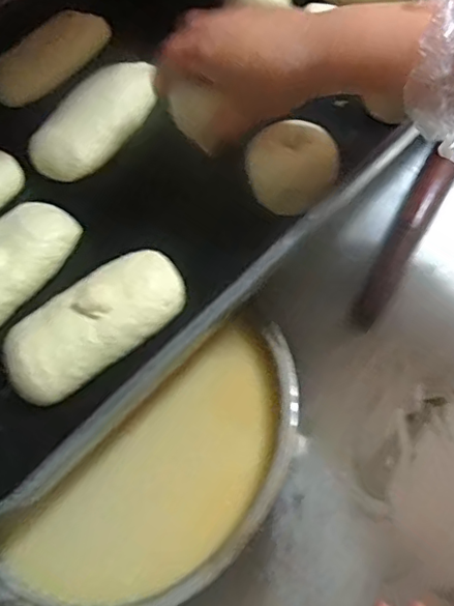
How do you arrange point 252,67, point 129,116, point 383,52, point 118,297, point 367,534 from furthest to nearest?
point 129,116, point 367,534, point 118,297, point 252,67, point 383,52

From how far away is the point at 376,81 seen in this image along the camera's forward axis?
31.4 centimetres

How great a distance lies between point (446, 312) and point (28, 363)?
0.314 metres

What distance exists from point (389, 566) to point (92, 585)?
7.38 inches

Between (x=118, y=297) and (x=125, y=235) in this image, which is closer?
(x=118, y=297)

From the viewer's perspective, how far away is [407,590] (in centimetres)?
41.2

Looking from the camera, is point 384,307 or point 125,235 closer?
point 384,307

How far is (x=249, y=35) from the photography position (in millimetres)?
329

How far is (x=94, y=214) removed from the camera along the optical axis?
1.995 feet

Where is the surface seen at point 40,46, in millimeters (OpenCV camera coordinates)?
(-168, -236, 536)

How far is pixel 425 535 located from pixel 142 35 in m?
0.543

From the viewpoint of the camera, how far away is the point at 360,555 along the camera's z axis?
429 mm

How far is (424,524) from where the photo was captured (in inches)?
16.75

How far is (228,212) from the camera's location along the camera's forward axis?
2.063 ft

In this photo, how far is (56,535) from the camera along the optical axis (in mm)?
398

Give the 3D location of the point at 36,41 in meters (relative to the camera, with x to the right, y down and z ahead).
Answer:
(-0.172, -0.240, 0.537)

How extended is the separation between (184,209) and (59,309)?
25.0 centimetres

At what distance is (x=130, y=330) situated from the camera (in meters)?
0.392

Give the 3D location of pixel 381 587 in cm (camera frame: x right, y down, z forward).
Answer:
(10.5, 18.3, 41.8)

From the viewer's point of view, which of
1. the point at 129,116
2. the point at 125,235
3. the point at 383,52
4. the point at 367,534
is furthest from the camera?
the point at 125,235

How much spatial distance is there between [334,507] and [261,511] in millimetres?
91

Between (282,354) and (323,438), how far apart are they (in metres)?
0.086

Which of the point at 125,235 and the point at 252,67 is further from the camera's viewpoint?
the point at 125,235
